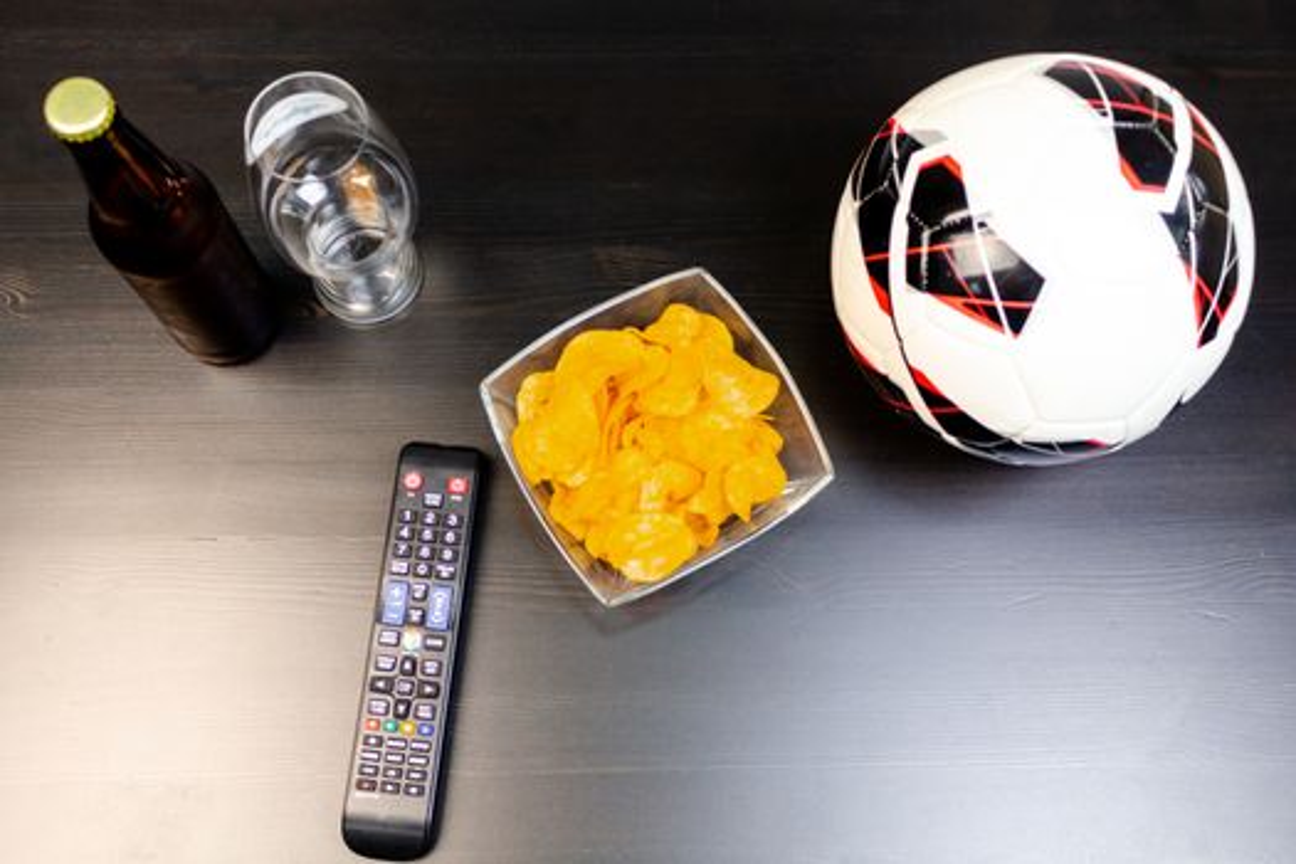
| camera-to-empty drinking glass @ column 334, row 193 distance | 0.895 m |
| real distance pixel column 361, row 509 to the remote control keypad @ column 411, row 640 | 0.087 m |
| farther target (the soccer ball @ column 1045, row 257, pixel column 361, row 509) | pixel column 361, row 509 |
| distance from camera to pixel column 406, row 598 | 0.867 m |
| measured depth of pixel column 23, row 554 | 0.887 m |
